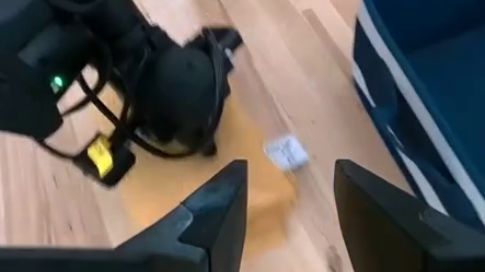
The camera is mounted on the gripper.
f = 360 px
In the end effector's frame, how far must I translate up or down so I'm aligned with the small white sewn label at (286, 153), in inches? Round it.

5 inches down.

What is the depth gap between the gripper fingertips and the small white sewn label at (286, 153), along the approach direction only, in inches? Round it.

10 inches.

